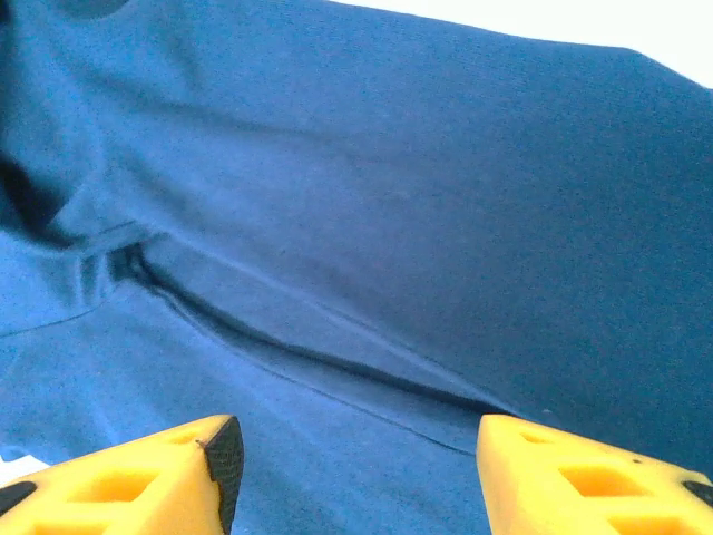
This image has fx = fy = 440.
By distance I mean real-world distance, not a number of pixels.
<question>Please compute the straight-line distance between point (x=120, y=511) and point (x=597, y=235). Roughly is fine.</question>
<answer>12 cm.</answer>
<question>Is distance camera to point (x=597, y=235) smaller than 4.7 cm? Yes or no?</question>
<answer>No.</answer>
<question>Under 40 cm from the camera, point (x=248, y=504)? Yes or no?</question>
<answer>Yes.</answer>
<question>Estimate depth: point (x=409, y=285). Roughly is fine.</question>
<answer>14 cm.</answer>
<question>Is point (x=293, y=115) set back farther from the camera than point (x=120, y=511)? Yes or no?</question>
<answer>Yes.</answer>
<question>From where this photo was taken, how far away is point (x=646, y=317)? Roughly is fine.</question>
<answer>11 cm.</answer>
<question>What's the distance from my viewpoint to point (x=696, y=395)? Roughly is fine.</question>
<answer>10 cm.</answer>
